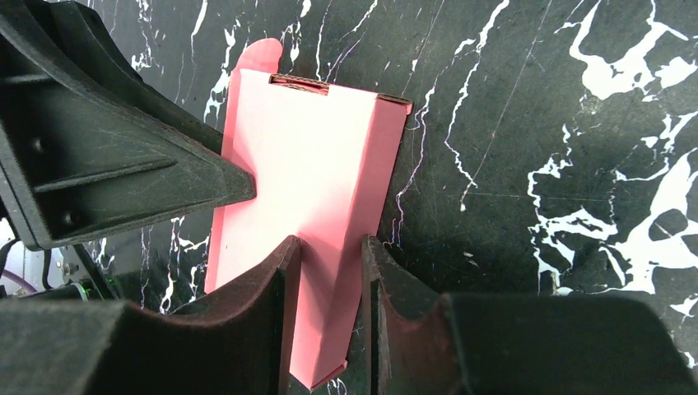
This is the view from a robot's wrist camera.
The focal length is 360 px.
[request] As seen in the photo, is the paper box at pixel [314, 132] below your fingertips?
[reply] no
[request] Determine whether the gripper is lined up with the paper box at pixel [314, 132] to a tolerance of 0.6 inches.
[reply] no
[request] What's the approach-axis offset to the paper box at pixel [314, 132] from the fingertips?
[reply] 29 millimetres
